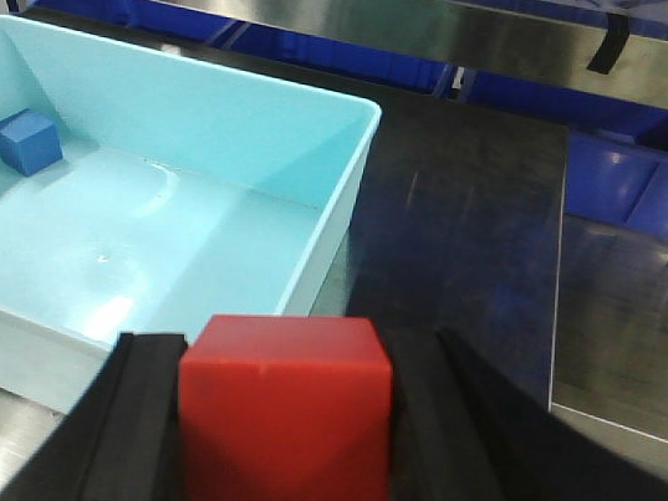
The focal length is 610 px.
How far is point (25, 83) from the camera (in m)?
0.50
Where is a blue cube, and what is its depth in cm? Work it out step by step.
Position in the image: (27, 142)
Edge pixels: (0, 156), (56, 127)
Size in the image = sqrt((56 - 0)^2 + (156 - 127)^2) = 63 px
Real size ≈ 5.1 cm
Distance from the camera = focal length * real size / size in the image = 610 * 5.1 / 63 = 49.4 cm
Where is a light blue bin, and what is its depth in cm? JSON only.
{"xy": [338, 206], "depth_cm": 35.8}
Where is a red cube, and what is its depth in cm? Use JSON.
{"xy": [285, 418], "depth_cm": 9.7}
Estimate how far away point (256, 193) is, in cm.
48.7
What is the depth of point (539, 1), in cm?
55.2
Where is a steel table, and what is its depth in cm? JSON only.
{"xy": [469, 213], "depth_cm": 48.5}
